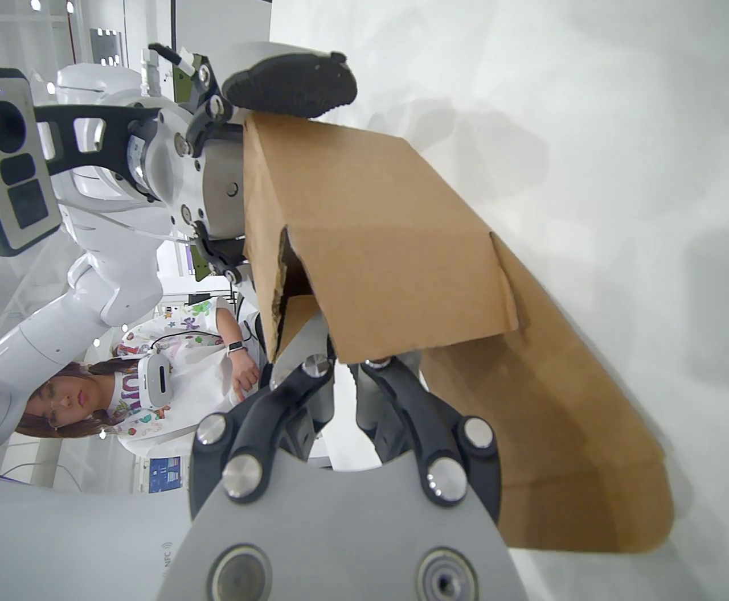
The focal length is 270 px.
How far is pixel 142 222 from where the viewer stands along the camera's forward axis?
0.294m

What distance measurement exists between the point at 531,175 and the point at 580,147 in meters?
0.016

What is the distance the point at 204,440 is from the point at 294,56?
12.1 centimetres

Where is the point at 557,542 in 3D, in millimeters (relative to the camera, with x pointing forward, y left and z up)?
(86, -72, -91)

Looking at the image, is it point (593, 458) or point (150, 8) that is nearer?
point (593, 458)

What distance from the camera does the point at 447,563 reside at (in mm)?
46

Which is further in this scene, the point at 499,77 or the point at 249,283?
the point at 249,283

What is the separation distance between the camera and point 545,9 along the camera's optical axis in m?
0.077

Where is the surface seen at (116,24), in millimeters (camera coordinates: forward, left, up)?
(4126, 4116, 4568)

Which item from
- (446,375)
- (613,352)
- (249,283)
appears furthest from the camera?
(249,283)

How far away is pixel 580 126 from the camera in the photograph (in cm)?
7.4

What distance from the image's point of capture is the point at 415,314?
83 mm

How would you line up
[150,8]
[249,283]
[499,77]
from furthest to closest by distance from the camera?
[150,8] → [249,283] → [499,77]

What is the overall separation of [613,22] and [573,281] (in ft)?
0.236

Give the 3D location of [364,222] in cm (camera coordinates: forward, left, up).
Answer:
(8.9, -0.3, 2.1)

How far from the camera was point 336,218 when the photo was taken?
0.086 m

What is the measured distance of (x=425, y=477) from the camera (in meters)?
0.058

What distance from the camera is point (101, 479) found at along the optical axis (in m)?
3.596

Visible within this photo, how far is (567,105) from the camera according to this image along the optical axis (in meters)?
0.076

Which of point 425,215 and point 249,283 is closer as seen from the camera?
point 425,215

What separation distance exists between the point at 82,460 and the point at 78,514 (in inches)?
210.45

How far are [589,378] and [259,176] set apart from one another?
0.420 ft

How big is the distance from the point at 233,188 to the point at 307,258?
0.365 feet
